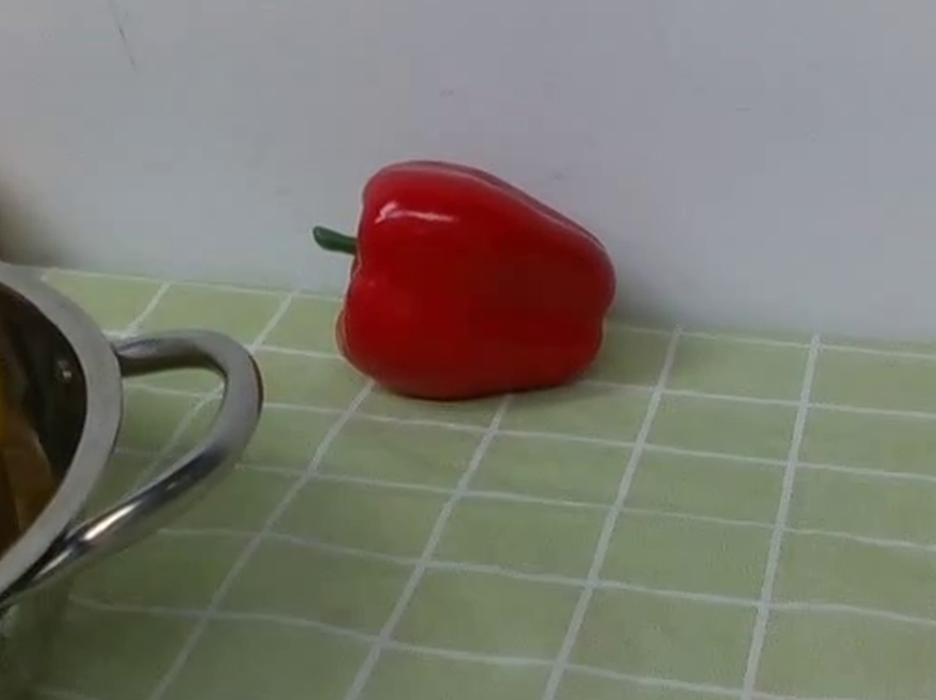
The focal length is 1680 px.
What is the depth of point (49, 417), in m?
0.44
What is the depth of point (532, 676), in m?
0.43
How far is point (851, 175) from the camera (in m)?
0.57
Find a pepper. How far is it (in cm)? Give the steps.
Location: (477, 299)
Endpoints: (348, 293), (606, 255)
Size in pixels = √((606 − 348)² + (293 − 255)²) = 261 px
Actual size ≈ 8.6 cm
Distance from the camera = focal length × actual size ÷ size in pixels = 1680 × 8.6 ÷ 261 = 55.4 cm
